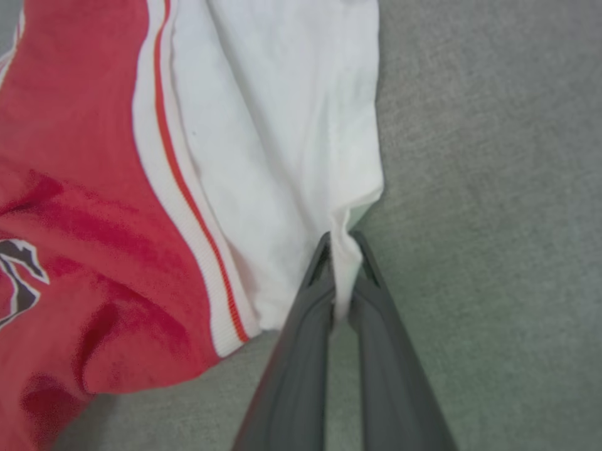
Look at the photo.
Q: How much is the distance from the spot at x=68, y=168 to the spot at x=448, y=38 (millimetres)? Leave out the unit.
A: 161
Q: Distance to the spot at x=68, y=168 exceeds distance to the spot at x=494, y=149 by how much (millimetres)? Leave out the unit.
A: 32
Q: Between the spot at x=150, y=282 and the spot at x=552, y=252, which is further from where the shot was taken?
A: spot at x=150, y=282
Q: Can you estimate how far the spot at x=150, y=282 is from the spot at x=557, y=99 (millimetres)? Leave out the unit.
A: 167
